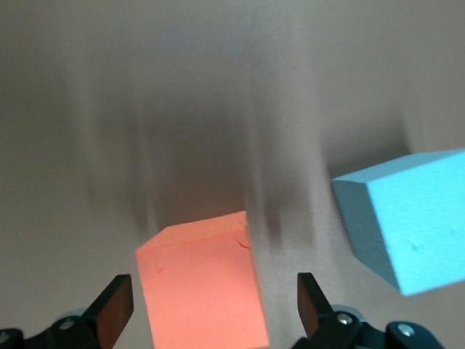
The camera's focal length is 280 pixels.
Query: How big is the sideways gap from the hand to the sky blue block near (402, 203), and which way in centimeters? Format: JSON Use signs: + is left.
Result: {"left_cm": -9.2}
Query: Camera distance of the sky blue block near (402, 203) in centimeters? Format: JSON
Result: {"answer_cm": 13.5}
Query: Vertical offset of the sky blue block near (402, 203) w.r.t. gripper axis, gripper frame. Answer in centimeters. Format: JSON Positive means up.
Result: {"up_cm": 4.9}
